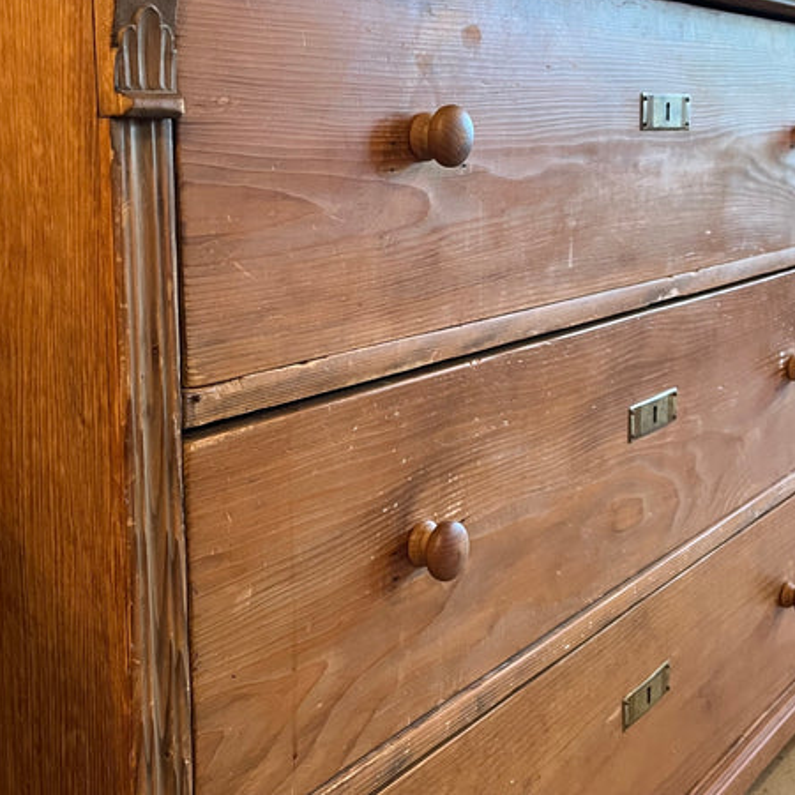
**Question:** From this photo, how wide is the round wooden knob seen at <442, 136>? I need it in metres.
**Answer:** 0.041

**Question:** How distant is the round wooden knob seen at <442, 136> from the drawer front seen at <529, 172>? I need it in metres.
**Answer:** 0.151

